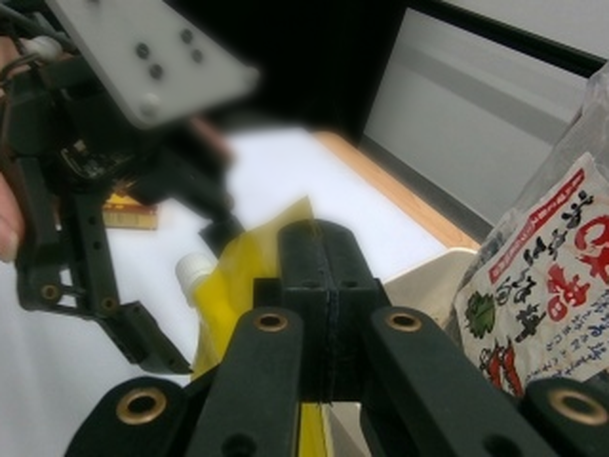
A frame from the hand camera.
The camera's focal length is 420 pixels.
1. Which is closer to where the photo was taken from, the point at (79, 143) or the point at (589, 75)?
The point at (79, 143)
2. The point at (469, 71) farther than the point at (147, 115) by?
49.6 inches
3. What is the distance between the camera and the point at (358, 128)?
63.6 inches
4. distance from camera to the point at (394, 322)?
2.9 inches
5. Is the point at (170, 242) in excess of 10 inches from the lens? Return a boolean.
True
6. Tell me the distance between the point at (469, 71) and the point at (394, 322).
59.7 inches
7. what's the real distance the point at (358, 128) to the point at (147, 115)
60.8 inches
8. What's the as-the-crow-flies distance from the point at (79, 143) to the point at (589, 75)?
41.3 inches
